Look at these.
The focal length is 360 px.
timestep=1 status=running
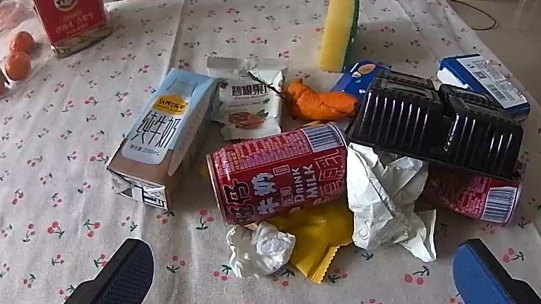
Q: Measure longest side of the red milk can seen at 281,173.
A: 8.0 centimeters
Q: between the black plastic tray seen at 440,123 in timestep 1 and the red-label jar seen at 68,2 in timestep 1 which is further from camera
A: the red-label jar
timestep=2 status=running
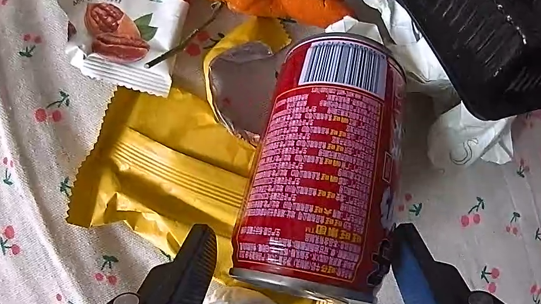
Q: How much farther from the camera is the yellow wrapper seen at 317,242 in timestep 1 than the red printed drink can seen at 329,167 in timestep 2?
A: 12.9 centimeters
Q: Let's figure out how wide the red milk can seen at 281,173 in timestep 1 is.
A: 4.6 centimeters
